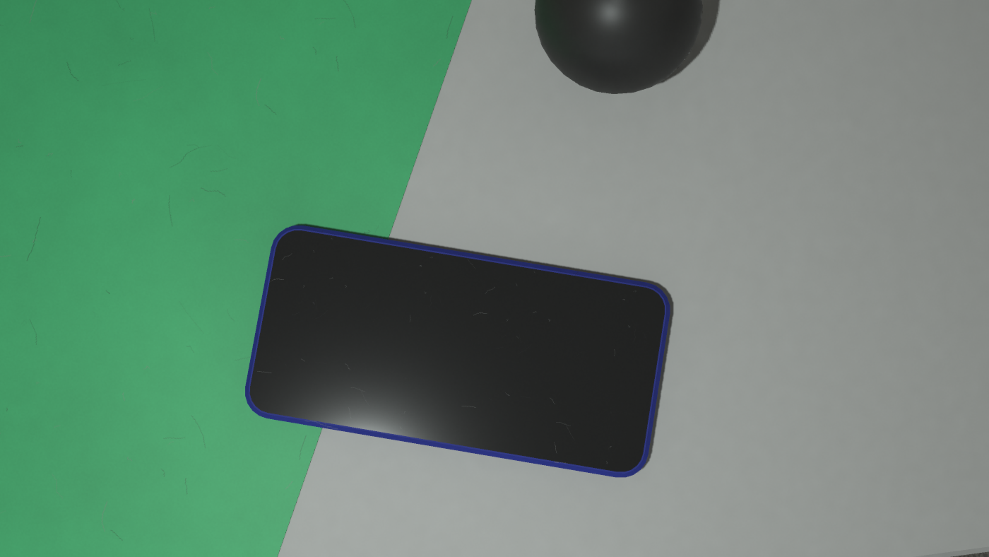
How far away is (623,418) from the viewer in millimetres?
446

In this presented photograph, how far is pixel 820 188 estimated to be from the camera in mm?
464

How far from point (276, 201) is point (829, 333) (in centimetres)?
20.2

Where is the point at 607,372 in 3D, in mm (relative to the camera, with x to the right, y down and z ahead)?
(39, 33, 448)

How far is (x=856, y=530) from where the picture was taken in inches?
17.77

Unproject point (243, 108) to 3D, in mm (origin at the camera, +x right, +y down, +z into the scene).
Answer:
(-90, -61, 466)

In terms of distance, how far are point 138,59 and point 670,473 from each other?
0.790 feet

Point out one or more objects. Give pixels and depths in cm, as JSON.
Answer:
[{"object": "phone", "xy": [458, 351], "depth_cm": 44.9}]

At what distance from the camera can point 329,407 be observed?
44.7cm

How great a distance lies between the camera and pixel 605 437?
446 mm

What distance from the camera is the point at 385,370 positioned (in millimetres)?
448

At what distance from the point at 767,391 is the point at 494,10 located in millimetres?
168

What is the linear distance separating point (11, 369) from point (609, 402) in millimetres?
210

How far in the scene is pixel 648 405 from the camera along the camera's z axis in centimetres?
44.7

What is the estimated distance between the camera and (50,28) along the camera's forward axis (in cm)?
47.0
